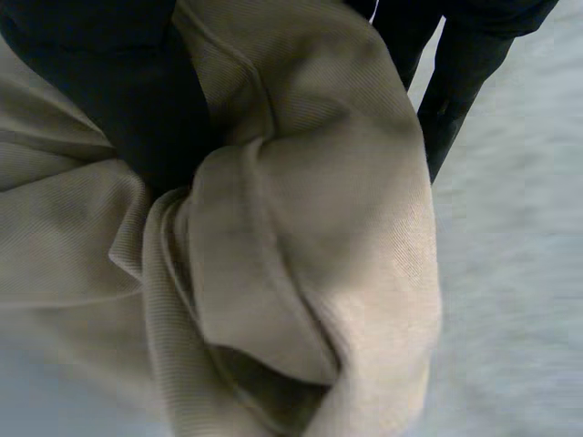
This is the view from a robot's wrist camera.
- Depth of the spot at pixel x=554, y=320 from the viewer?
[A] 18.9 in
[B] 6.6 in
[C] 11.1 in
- A
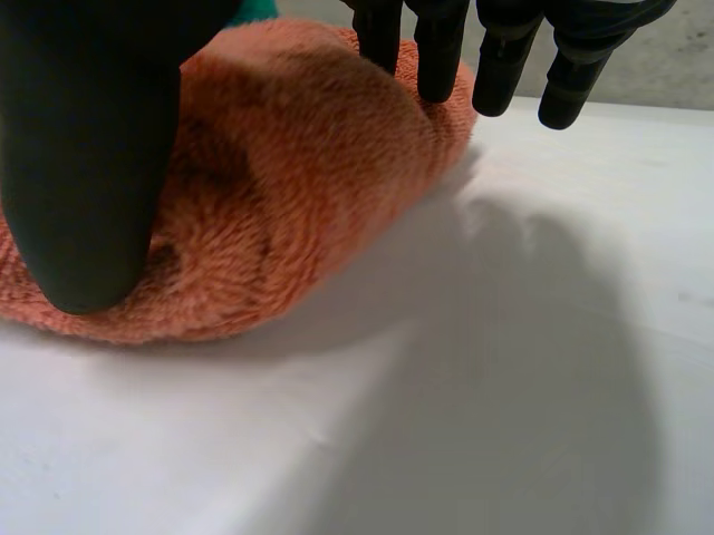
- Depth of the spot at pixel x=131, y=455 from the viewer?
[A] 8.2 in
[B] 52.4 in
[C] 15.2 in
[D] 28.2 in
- A
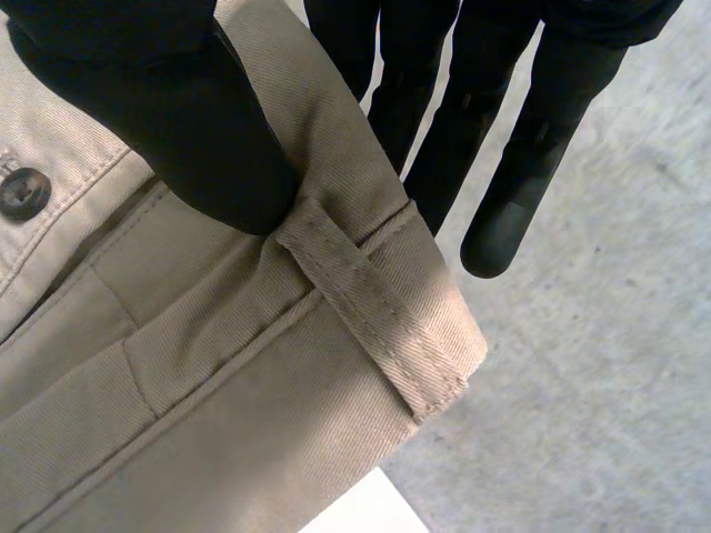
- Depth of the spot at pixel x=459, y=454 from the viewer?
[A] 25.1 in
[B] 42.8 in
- A
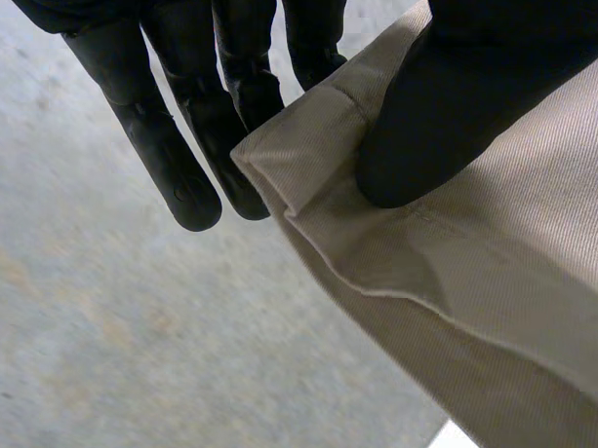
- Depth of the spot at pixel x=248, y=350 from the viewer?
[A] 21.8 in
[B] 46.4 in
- A
